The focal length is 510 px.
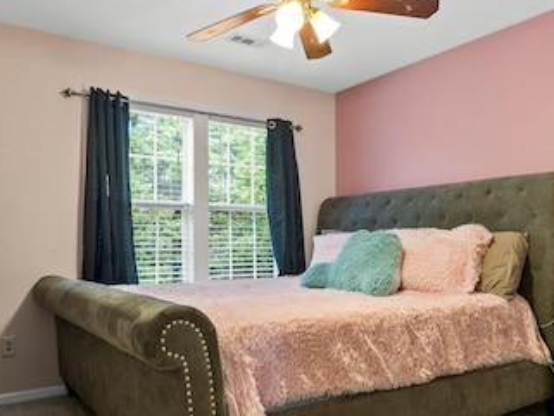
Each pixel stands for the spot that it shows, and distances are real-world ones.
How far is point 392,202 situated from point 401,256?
0.92 metres

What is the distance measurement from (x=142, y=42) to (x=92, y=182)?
102 cm

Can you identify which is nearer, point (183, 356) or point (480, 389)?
point (183, 356)

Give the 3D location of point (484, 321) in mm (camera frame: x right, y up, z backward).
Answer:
(1055, -586, -2586)

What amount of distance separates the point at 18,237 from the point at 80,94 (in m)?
1.04

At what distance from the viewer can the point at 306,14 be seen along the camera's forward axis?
2.40 meters

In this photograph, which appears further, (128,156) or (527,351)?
(128,156)

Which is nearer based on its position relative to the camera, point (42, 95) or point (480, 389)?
point (480, 389)

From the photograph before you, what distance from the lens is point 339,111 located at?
186 inches

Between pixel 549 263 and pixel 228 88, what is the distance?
2.60 m

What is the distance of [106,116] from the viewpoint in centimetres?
345

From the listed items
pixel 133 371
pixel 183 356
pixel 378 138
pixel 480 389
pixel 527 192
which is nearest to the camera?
pixel 183 356

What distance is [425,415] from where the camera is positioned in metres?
2.27

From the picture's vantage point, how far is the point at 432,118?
12.6 ft

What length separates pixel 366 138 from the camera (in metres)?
4.41

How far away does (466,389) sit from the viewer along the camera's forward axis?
243cm

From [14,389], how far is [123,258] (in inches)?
41.3

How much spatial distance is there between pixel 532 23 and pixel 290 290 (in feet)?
7.39

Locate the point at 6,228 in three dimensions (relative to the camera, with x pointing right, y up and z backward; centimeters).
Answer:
(-170, -13, -312)

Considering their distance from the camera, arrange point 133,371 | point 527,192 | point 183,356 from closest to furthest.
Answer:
1. point 183,356
2. point 133,371
3. point 527,192

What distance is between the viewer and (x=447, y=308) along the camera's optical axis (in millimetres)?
2465

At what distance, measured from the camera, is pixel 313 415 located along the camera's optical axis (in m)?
1.92

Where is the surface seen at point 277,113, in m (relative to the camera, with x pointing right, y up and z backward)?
(0.00, 0.80, -4.37)
